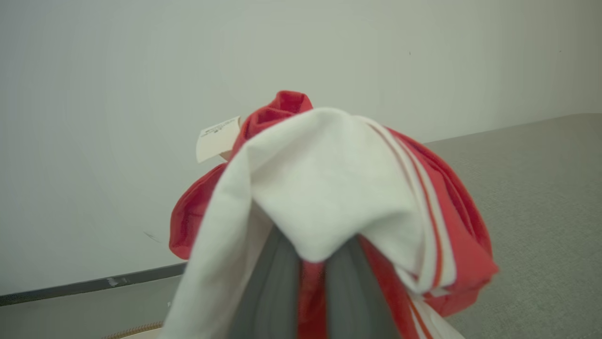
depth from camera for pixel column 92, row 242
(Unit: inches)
26.8
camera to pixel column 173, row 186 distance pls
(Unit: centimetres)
64.1
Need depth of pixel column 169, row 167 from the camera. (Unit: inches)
24.4
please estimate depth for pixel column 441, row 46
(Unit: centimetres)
55.7
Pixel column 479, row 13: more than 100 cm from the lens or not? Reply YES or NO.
NO
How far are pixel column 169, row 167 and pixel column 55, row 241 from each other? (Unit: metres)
0.452
